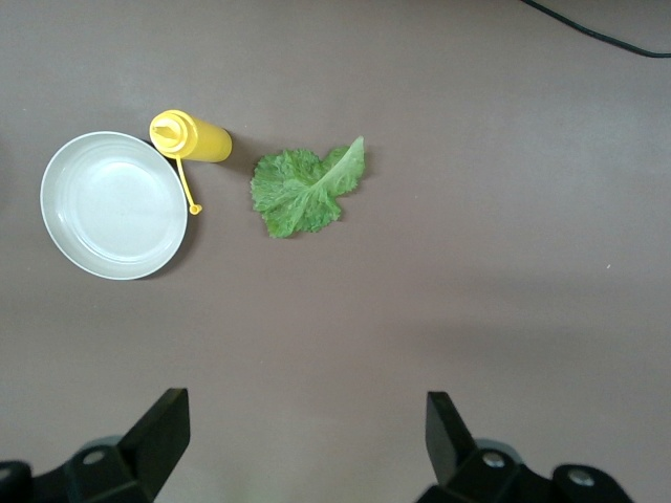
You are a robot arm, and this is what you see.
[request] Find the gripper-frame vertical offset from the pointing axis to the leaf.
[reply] A correction of 10.2 cm up.
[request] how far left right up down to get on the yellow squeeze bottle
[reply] Move the gripper 14.0 cm to the left and 14.6 cm up.
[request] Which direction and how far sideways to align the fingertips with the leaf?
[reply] It comes to 3.9 cm to the left.
